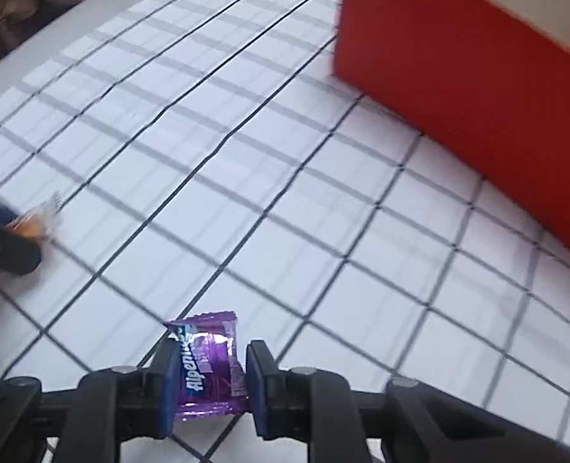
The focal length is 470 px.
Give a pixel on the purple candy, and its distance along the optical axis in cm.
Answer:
[206,367], 14.1 cm

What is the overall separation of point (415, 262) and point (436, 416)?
0.525ft

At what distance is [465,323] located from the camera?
0.221m

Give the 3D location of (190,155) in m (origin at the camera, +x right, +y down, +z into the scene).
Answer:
(-0.055, -0.045, 0.267)

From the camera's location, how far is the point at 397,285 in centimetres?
22.9

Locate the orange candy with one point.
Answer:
(35, 222)

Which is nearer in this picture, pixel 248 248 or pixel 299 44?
pixel 248 248

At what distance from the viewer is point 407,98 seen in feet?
0.935

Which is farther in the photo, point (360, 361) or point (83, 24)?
point (83, 24)

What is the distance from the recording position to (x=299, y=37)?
0.348 meters

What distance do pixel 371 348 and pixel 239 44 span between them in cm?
24.4

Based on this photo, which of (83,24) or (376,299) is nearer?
(376,299)

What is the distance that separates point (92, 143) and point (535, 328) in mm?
277

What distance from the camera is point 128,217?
238mm

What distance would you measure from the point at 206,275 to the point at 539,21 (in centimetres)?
37.6

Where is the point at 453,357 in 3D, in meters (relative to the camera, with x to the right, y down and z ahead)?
(0.082, 0.059, 0.210)

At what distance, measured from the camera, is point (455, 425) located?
3.16 inches

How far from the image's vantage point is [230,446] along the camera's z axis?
0.179 meters

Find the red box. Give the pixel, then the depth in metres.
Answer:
(507, 115), 0.234 metres

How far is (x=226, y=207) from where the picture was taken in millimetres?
248
